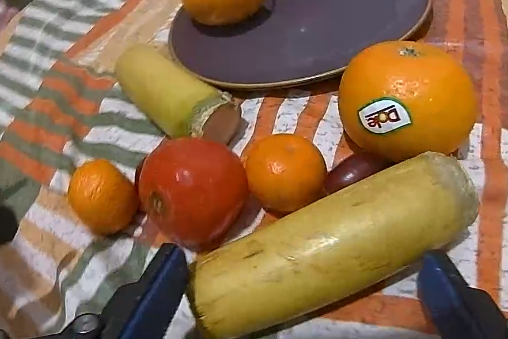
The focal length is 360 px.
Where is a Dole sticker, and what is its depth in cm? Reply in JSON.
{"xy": [384, 115], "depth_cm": 13.2}
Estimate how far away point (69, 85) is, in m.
0.25
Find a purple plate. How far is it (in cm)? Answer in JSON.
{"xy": [340, 23], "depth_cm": 23.4}
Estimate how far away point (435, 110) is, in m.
0.13
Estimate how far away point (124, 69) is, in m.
0.21
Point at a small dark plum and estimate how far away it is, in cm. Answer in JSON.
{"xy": [353, 170], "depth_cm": 14.6}
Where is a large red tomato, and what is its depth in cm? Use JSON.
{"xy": [192, 191], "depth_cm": 13.1}
